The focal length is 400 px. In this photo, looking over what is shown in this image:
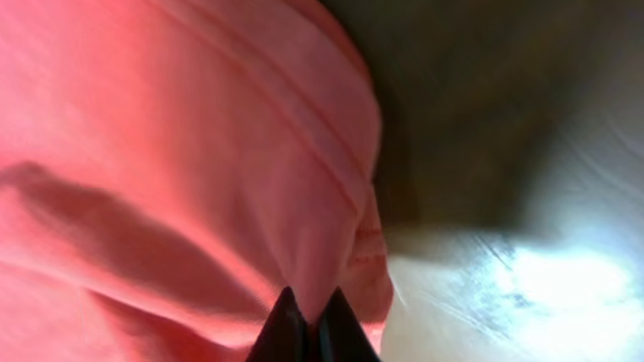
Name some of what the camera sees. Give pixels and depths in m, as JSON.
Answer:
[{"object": "shirt", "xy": [142, 136], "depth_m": 0.123}]

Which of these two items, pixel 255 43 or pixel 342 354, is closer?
pixel 342 354

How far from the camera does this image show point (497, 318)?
105 mm

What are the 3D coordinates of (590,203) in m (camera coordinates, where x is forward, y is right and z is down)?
(0.088, 0.058, 0.005)

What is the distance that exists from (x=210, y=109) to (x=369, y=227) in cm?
5.4

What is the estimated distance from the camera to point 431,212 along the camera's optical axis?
101mm

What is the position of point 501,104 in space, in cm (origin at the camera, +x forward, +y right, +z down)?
(8.7, 3.9, -1.7)

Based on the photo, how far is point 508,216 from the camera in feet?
0.311

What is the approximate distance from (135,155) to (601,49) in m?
0.126

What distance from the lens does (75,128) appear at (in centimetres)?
13.4

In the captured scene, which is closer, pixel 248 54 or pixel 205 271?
pixel 248 54

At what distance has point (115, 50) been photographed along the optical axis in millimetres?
113

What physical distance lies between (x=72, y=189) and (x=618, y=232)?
16.6 cm

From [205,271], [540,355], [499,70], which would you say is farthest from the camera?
[205,271]

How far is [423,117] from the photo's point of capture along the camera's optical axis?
93 mm

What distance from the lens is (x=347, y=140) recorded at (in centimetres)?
9.9

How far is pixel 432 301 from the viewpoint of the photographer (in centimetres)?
11.0

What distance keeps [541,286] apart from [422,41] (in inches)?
2.57
